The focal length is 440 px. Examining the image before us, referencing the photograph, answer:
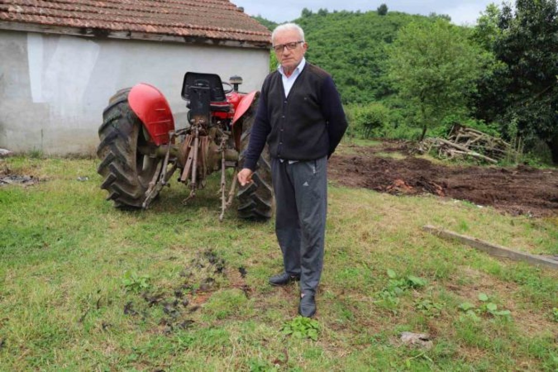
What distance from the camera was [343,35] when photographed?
33219 millimetres

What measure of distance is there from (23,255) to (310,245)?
2.41 metres

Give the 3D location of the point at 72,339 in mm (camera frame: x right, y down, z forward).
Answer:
(-1217, 907, 2580)

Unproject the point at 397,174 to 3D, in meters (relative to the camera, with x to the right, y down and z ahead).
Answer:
(2.44, -0.24, 9.02)

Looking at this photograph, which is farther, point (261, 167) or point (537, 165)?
point (537, 165)

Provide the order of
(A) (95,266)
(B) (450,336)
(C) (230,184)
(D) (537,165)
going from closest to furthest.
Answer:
(B) (450,336)
(A) (95,266)
(C) (230,184)
(D) (537,165)

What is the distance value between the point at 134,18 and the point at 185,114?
2.07m

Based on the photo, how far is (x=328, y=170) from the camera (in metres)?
9.26

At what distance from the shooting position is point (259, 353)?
2523 millimetres

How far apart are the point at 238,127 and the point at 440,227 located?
254cm

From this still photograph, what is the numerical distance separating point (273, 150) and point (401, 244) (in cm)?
207

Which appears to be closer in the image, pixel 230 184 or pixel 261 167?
pixel 261 167

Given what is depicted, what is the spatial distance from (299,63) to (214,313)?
174 cm

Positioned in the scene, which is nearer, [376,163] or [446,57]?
[376,163]

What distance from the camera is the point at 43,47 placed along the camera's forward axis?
7.48 metres

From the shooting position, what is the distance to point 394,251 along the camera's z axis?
13.8 feet

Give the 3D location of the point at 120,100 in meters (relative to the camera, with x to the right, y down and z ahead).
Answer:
(-1.70, -0.92, 4.70)

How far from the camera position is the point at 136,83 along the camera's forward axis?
8.38m

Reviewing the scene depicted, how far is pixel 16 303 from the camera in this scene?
9.49 feet

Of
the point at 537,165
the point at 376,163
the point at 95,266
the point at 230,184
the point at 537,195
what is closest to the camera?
the point at 95,266

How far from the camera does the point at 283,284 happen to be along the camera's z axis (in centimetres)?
339

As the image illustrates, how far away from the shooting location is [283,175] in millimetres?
3051

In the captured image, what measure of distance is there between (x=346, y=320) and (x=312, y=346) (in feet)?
1.35
